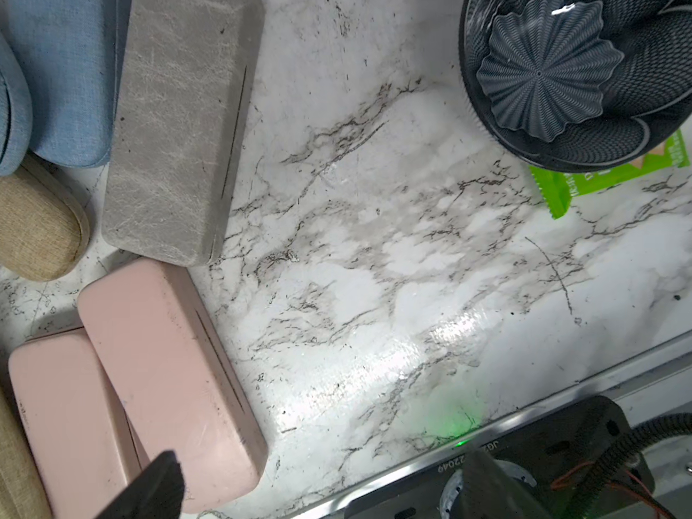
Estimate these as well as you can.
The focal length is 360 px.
the point at (x=4, y=166) depth (from camera) ... 19.2 cm
the point at (x=124, y=346) depth (from camera) ... 22.4 cm
Distance (the point at (x=295, y=442), the point at (x=57, y=455)) ... 16.5 cm
distance between the point at (x=124, y=346) and the point at (x=32, y=349) ... 6.9 cm
